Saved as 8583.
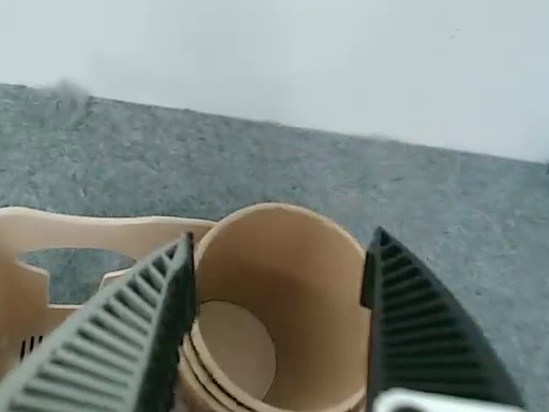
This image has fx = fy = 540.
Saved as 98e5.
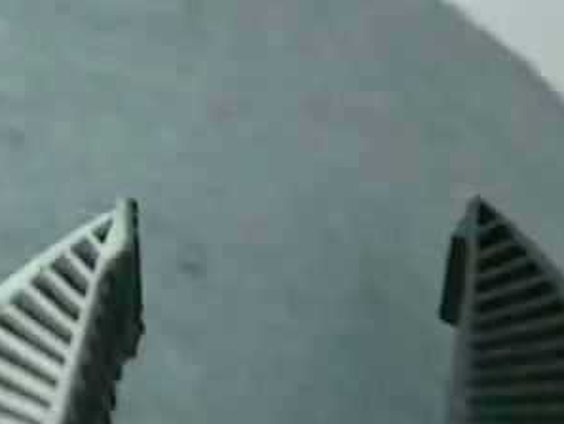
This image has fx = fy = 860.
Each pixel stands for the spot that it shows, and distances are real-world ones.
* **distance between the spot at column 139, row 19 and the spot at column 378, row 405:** 19.4cm
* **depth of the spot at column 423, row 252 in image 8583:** 47.1cm
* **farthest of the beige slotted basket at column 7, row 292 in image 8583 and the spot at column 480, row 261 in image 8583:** the spot at column 480, row 261 in image 8583
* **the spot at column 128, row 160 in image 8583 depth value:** 41.0cm
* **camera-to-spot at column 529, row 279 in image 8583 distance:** 50.1cm
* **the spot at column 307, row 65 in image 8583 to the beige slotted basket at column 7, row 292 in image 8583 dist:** 27.4cm
